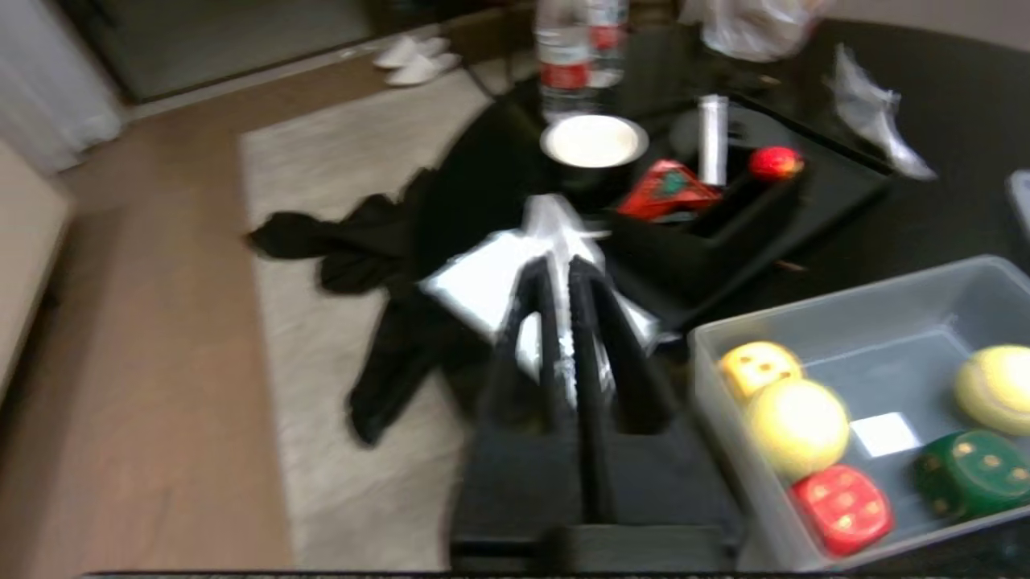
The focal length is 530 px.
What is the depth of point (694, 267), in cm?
45.2
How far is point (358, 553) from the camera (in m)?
0.804
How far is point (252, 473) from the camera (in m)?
0.908
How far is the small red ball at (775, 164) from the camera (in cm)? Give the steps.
True size ≈ 4.7 cm
Endpoints: (748, 164), (803, 164)
Size in the image = 803 − 748 = 55 px
Depth = focal length × true size / size in the image = 530 × 4.7 / 55 = 45.3 cm
